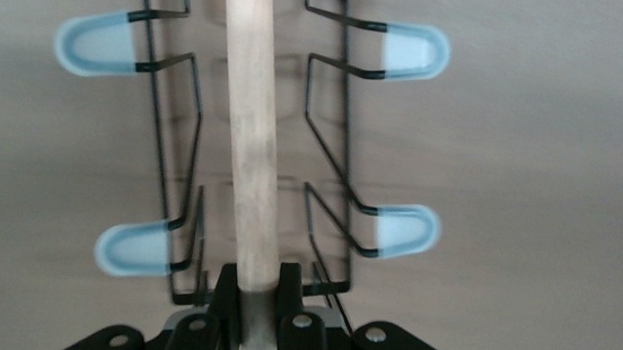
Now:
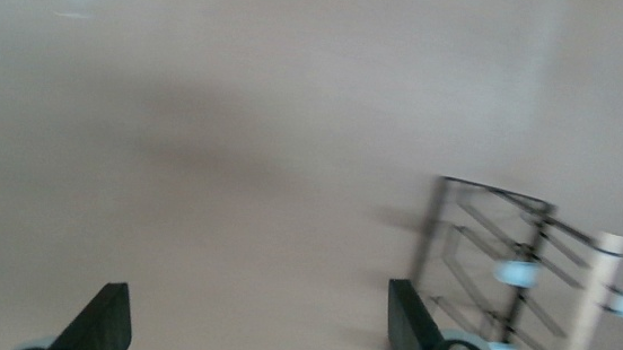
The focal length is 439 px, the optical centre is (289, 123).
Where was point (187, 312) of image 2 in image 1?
out of view
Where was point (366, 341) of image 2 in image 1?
out of view
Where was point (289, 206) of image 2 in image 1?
[595, 237]
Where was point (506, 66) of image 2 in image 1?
out of view
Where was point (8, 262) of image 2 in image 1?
out of view
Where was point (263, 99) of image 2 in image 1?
[544, 90]
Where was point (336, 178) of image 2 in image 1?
out of view
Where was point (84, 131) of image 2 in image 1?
[277, 195]
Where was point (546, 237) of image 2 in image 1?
out of view
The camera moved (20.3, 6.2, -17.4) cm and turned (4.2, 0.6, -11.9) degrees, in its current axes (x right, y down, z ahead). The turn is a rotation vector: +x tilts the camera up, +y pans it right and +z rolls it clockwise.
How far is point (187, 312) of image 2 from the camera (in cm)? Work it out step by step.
In image 1: out of view, so can't triangulate
Estimated depth: about 50.9 cm
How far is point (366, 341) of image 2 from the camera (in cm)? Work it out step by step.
In image 1: out of view, so can't triangulate
Estimated depth: about 51.6 cm
